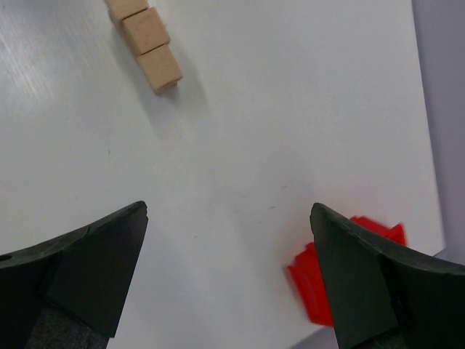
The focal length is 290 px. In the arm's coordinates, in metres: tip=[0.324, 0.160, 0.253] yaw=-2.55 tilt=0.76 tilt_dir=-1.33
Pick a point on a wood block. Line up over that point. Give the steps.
Wood block: pixel (144, 28)
Where the gripper would land: (179, 157)
Gap right in the image ≈ -0.037 m
Gap up in the image ≈ 0.126 m
Image right, in the arm's axes = (cos(yaw), sin(yaw)) = (cos(-2.55), sin(-2.55)) = (-0.830, -0.558)
Image up, in the arm's axes = (-sin(yaw), cos(yaw)) = (0.558, -0.830)
Move = gap right * image right + gap up * image up = -0.037 * (-0.830, -0.558) + 0.126 * (0.558, -0.830) = (0.101, -0.084) m
Target = tip + move = (0.324, 0.160) + (0.101, -0.084) = (0.425, 0.076) m
Length of the move = sqrt(0.101^2 + (-0.084)^2) = 0.131 m
Already lined up (within 0.02 m)? 0.131 >= 0.02, so no
